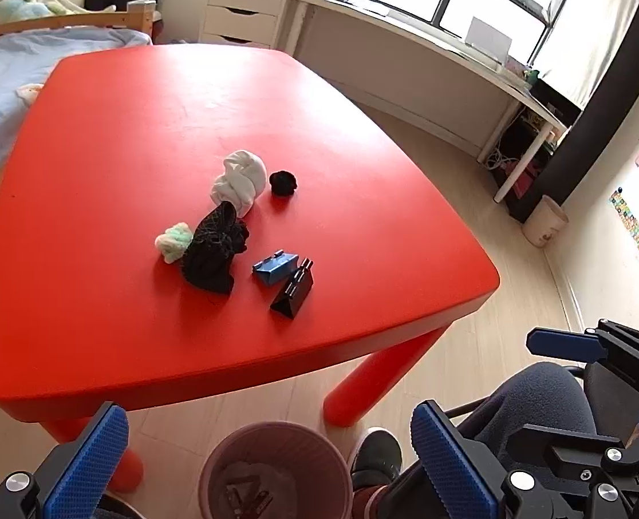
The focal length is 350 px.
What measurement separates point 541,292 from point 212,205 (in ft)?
5.115

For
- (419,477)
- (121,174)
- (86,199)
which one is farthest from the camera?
(419,477)

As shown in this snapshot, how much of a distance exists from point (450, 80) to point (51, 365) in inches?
89.34

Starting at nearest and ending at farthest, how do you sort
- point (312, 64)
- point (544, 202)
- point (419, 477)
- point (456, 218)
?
1. point (419, 477)
2. point (456, 218)
3. point (544, 202)
4. point (312, 64)

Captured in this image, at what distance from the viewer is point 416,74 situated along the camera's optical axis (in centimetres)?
186.8

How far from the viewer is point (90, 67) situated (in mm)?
475

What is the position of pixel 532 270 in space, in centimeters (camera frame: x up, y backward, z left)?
(-1.6, -146.4, -101.8)

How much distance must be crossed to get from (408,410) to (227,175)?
703mm

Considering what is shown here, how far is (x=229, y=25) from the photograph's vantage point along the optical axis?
1.291 m

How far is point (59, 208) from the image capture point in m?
0.248

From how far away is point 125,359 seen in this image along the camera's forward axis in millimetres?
187

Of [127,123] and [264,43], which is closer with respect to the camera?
[127,123]

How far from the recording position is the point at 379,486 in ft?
1.668

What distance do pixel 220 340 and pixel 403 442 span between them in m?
0.654

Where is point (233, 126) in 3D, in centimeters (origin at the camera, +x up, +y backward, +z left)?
(17.4, -42.0, 10.3)

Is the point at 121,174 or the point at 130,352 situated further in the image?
the point at 121,174

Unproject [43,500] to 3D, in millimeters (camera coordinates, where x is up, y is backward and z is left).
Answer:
(-53, -47, 61)

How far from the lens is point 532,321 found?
1.210 metres

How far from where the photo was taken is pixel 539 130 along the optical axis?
171.3cm

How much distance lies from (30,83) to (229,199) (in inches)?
25.89

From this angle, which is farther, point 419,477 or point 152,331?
point 419,477

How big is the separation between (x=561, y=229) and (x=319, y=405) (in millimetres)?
1623

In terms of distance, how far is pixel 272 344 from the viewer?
231 millimetres
